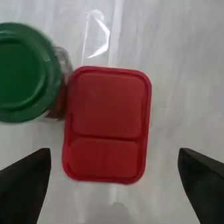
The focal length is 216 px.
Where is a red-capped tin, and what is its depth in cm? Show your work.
Position in the image: (107, 124)
Opposite edges: (101, 182), (112, 68)
Size in the image = √((112 - 101)² + (182 - 68)²) = 115 px
Actual size ≈ 6.5 cm
Depth = focal length × actual size / size in the image = 216 × 6.5 / 115 = 12.2 cm
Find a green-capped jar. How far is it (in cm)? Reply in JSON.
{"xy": [13, 72], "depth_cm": 9.3}
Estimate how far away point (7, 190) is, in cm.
6.4
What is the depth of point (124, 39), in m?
0.203
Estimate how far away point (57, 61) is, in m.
0.094
